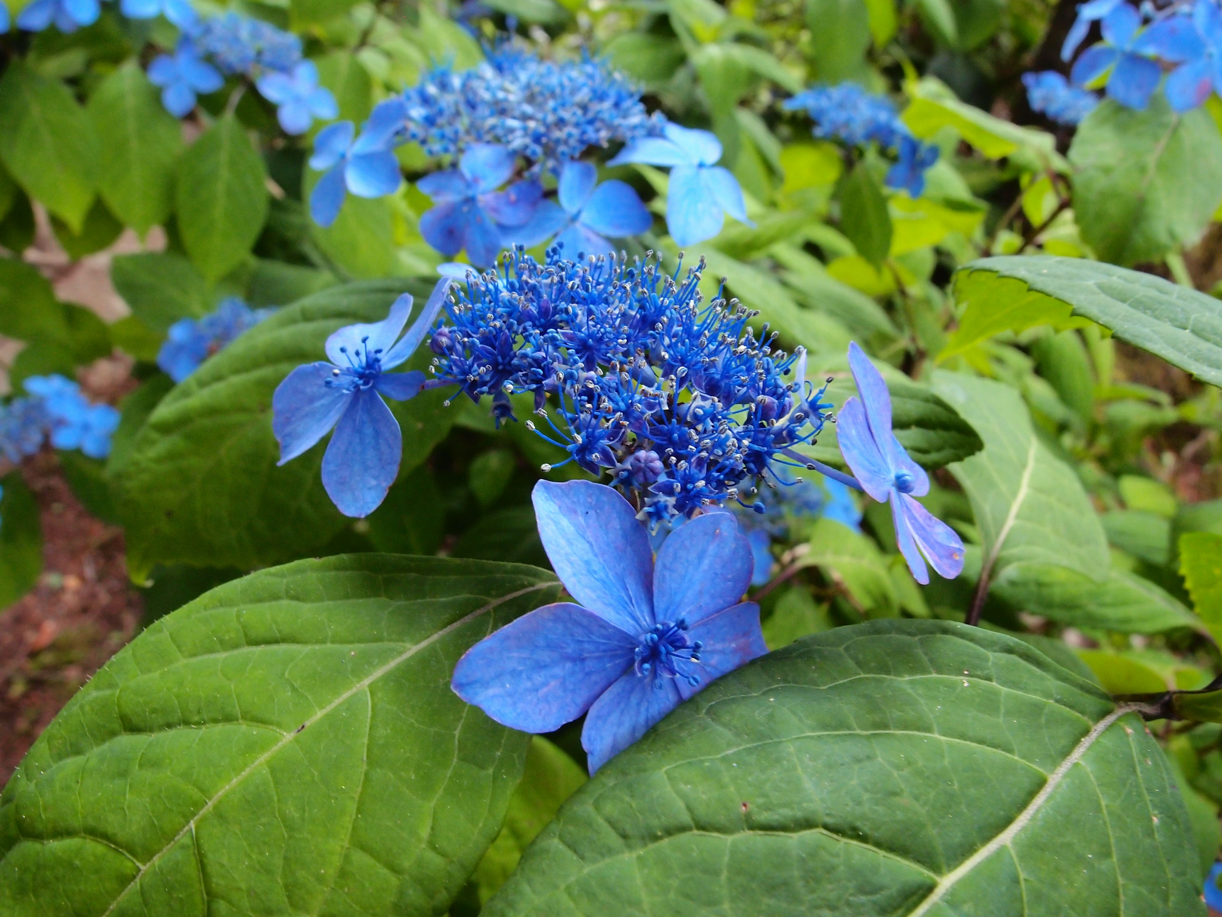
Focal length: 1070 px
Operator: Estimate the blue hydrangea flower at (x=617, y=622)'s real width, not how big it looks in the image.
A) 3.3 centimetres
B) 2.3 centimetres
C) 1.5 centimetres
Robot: A
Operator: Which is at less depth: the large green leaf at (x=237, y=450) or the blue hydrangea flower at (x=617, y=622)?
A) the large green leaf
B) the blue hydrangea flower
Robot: B
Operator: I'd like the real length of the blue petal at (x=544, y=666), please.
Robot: 2.0 centimetres
